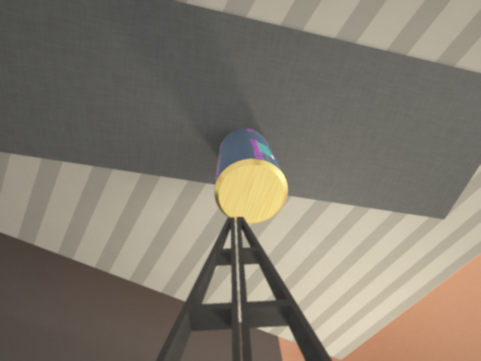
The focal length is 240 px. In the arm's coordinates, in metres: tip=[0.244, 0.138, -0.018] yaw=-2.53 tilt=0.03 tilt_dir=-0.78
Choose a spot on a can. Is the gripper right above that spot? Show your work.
Can: pixel (249, 178)
Going straight down, the gripper lands at: (233, 168)
Error right in the image: about 0.013 m
Error up in the image: about -0.009 m
Image right, in the arm's axes = (cos(yaw), sin(yaw)) = (cos(-2.53), sin(-2.53)) = (-0.819, -0.574)
Image up, in the arm's axes = (-sin(yaw), cos(yaw)) = (0.574, -0.819)
Move = error right * image right + error up * image up = 0.013 * (-0.819, -0.574) + (-0.009) * (0.574, -0.819) = (-0.016, 0.000) m
Goal = tip + move = (0.244, 0.138) + (-0.016, 0.000) = (0.228, 0.138) m
Distance to move = sqrt((-0.016)^2 + 0.000^2) = 0.016 m
Lined up (within 0.02 m)? 0.016 < 0.02, so yes
